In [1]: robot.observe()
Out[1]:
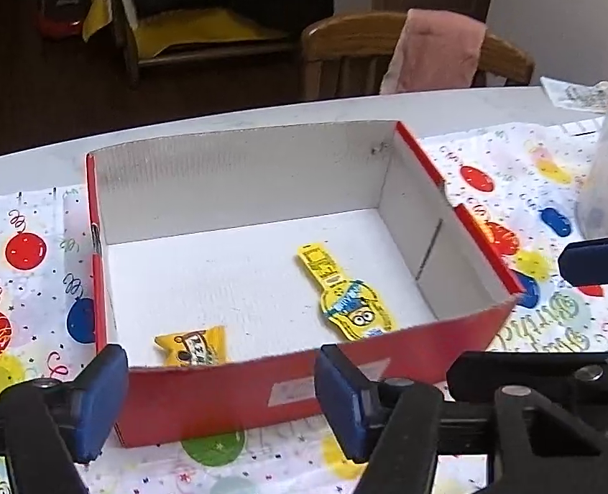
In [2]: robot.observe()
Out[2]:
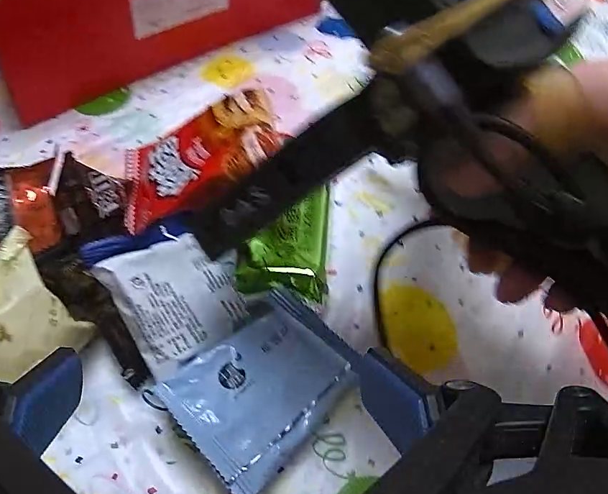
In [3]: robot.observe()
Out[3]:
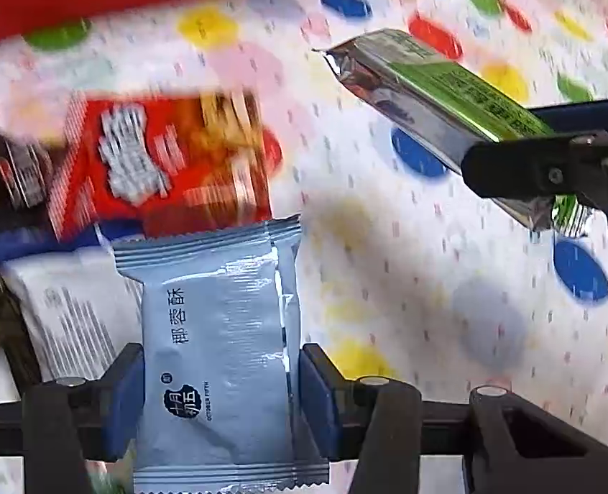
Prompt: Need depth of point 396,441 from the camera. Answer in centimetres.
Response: 8.3

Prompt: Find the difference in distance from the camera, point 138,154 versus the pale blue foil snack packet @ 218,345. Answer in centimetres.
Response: 8.1

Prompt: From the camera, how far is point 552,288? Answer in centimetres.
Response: 29.9

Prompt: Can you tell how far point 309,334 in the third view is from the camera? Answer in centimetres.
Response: 24.4

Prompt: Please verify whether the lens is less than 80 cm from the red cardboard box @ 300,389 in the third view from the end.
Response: yes

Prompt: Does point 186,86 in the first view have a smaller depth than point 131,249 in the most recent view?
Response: no

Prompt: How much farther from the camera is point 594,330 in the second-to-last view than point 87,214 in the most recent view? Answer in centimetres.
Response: 5.7

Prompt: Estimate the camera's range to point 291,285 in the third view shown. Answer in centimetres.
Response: 15.6

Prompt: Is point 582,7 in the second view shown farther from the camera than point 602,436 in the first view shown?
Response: yes

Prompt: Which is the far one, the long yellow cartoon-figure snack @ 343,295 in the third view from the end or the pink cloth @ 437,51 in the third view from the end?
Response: pink cloth

